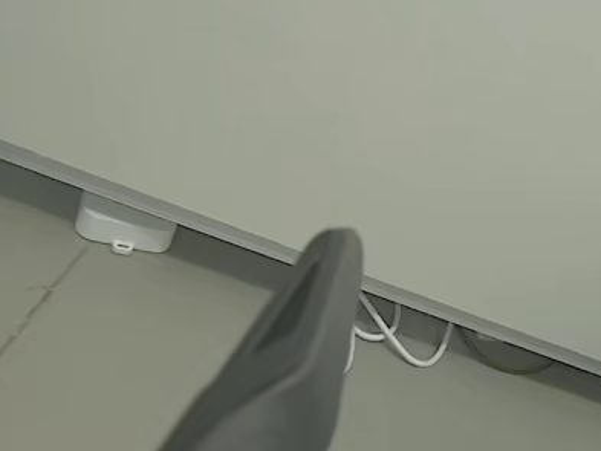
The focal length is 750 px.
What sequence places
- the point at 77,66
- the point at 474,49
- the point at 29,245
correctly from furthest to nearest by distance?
the point at 29,245
the point at 77,66
the point at 474,49

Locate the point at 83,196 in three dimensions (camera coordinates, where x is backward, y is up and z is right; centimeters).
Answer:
(-85.5, 3.1, -21.2)

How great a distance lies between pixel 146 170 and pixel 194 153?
5.4cm

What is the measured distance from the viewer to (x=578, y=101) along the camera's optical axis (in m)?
0.66

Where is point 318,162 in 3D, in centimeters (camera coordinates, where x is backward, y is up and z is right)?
(-75.4, 6.1, 2.0)

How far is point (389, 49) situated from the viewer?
67.0 cm

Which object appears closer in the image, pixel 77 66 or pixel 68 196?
pixel 77 66

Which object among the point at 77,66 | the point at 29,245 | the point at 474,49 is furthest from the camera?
the point at 29,245

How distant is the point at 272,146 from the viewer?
753 millimetres

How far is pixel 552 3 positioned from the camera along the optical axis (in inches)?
24.18

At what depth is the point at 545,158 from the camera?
27.68 inches

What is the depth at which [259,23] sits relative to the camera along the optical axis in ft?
2.24

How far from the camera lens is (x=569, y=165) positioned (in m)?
0.70

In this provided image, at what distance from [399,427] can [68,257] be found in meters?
0.37

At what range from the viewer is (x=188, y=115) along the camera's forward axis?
0.75 meters

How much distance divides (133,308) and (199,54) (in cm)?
26.1

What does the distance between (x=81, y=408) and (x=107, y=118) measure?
10.30 inches

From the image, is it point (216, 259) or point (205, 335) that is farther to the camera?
point (216, 259)

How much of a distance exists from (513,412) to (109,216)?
1.593 ft

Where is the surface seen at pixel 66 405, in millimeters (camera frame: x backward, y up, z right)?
(-703, -149, -186)

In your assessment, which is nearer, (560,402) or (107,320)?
(107,320)

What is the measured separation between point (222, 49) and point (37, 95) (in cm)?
18.1

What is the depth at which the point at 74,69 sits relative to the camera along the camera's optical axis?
744 millimetres
